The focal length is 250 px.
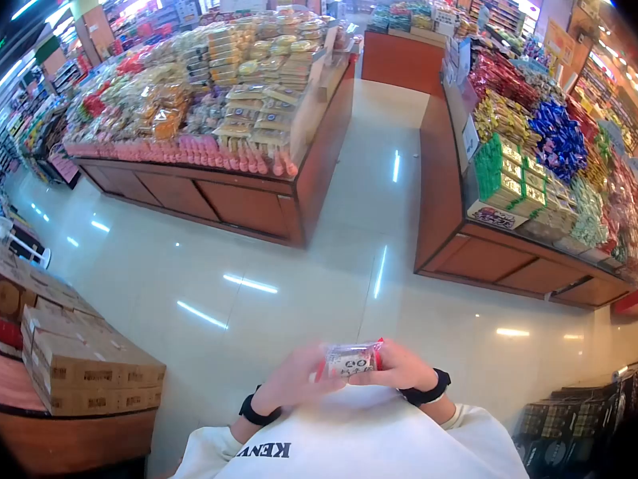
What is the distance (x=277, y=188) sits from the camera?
41.75 inches

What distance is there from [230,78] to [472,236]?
131.6 centimetres

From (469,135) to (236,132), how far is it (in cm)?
106.5

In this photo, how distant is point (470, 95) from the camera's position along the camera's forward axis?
0.951m

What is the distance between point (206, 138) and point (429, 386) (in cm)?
106.8

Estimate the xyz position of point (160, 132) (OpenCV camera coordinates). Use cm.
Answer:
(-75.3, -50.3, 90.1)

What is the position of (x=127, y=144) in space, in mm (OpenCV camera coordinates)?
(-1097, -542, 1005)

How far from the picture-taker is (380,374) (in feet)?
0.864

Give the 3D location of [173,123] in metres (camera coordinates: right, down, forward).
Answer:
(-0.658, -0.519, 0.871)

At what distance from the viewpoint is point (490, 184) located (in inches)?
29.72

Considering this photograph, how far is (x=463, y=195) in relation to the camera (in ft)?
3.130

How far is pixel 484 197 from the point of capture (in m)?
0.782

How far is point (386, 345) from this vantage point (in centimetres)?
28.8

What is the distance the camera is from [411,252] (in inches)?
66.00

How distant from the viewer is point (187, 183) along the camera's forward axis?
136.0 centimetres
